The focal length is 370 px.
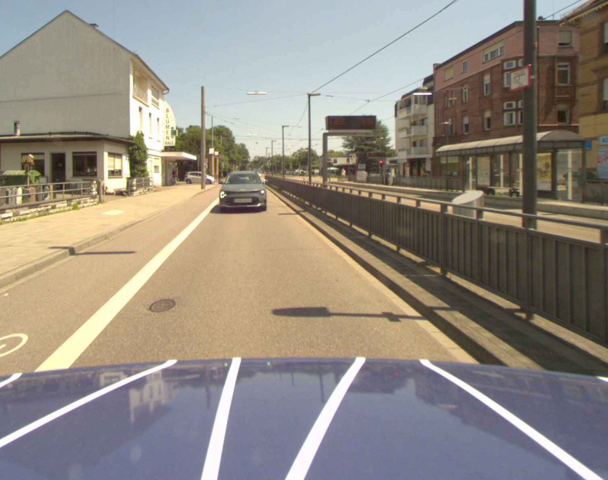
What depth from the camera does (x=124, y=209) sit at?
1465cm

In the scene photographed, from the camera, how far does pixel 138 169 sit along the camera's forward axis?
81.3ft

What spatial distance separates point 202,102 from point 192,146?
23.1m

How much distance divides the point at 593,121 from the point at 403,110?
2651cm

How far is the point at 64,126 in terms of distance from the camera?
79.2 feet

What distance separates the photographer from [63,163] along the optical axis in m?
24.2

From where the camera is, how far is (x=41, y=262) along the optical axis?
19.7ft

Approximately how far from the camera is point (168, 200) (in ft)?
64.4

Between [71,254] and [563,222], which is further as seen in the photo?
[563,222]

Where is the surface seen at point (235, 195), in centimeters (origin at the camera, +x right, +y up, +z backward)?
(-271, 171, -1386)

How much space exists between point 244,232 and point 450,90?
42755mm

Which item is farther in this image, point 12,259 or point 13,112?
point 13,112

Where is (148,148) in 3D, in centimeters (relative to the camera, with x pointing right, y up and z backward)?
(-1261, 728, -2715)

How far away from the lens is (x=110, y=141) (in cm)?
1947

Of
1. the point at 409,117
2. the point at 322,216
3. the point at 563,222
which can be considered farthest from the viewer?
the point at 409,117

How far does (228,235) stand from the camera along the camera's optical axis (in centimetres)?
935

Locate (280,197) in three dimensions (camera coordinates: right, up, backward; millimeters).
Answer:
(-1435, 2401, -20579)

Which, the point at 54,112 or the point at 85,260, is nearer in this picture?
the point at 85,260

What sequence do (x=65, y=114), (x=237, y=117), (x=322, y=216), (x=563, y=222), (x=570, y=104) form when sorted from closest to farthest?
(x=322, y=216) < (x=563, y=222) < (x=65, y=114) < (x=237, y=117) < (x=570, y=104)

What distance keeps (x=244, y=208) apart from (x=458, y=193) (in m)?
14.9

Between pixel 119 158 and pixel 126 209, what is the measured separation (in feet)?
32.0

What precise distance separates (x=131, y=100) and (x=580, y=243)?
25180mm

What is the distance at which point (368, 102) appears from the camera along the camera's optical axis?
2061 cm
